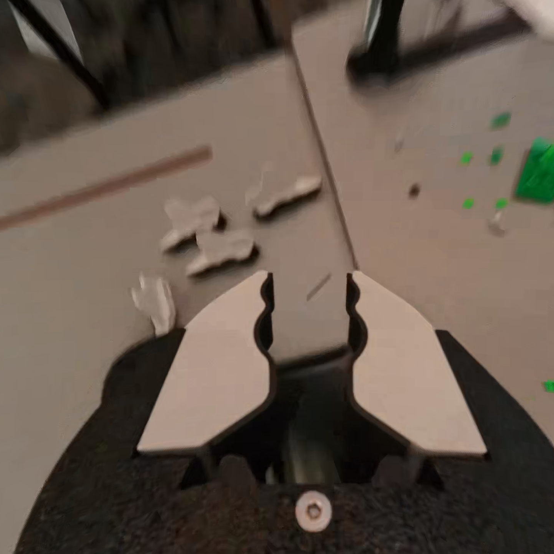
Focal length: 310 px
Query: what is distance of the spot at pixel (x=452, y=443) to the camera
Result: 2.3 inches
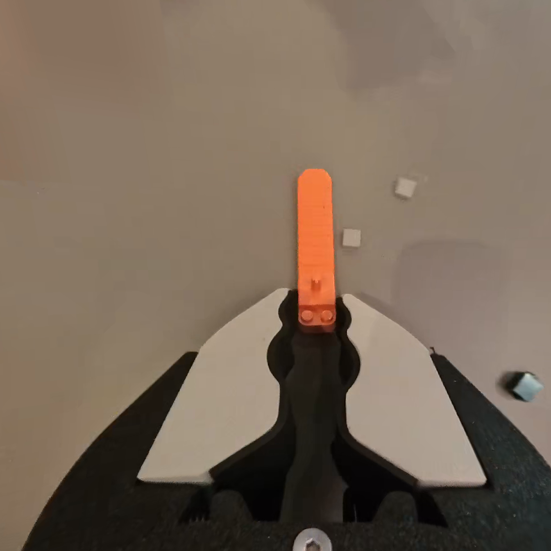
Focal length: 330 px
Query: what is distance of the spot at pixel (x=45, y=436) to the camera
Result: 5.6 inches
